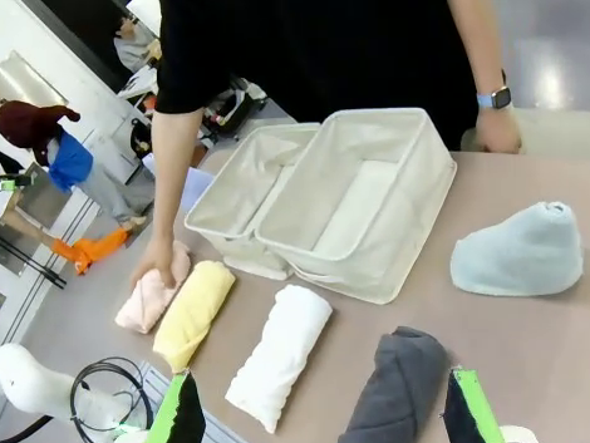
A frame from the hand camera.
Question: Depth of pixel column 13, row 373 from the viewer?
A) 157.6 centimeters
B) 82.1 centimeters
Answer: B)

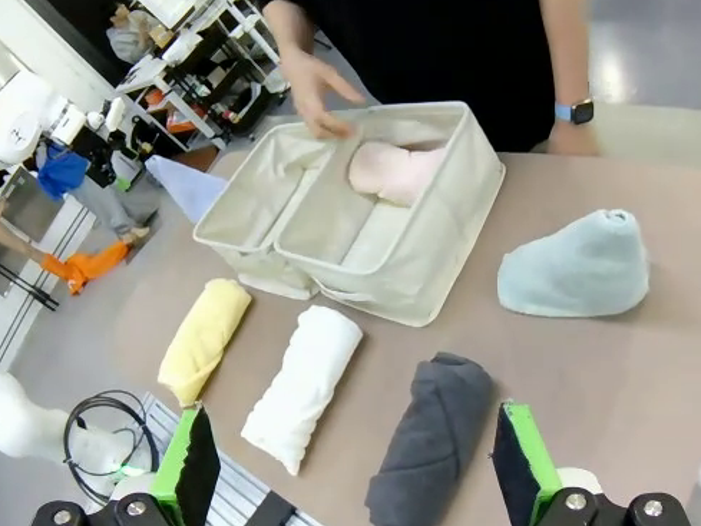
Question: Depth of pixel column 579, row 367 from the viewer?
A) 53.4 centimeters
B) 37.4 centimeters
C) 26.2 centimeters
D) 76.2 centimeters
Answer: A)

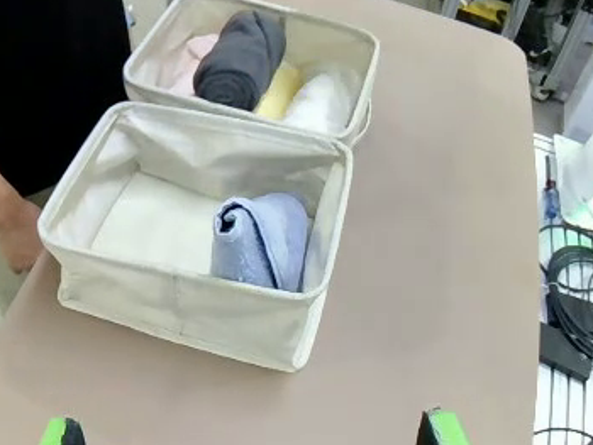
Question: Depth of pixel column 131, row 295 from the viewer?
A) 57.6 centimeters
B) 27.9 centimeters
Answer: A)

